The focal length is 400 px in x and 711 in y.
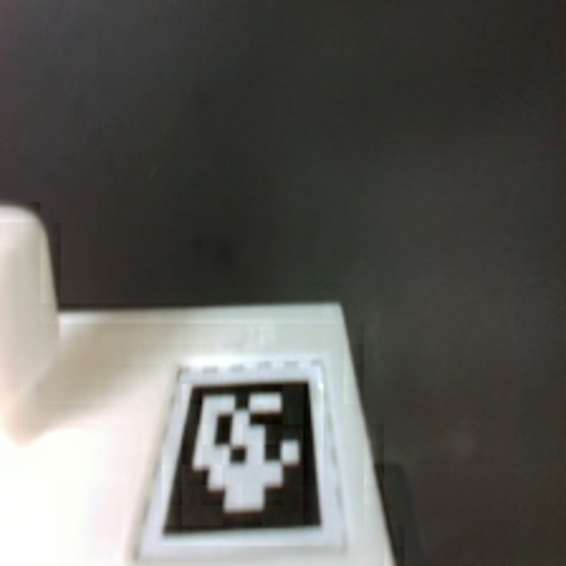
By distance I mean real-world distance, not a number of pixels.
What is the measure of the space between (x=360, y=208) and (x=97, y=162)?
0.088 metres

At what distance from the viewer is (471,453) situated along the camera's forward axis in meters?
0.164

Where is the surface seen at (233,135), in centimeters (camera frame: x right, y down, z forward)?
(-1.7, -2.6, 13.0)

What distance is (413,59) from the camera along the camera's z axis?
12.6cm

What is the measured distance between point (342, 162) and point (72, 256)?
3.73 inches

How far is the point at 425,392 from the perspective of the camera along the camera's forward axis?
6.17 inches

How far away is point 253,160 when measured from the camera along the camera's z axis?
0.434ft

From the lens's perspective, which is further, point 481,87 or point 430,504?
point 430,504

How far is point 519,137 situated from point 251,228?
0.299 ft

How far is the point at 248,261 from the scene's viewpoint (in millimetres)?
141

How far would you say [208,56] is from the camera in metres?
0.124

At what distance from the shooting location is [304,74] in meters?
0.126

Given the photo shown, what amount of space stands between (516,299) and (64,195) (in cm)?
16.1

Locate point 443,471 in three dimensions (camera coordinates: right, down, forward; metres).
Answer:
(0.065, 0.045, 0.166)

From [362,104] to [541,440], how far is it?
0.111 metres

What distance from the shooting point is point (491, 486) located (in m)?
0.169

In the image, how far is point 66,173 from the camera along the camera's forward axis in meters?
0.132

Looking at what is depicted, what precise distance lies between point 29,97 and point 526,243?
169 millimetres

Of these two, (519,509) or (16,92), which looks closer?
(16,92)

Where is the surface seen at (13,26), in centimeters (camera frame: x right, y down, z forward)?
(-8.3, -4.3, 12.0)

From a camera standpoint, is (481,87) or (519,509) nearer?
(481,87)
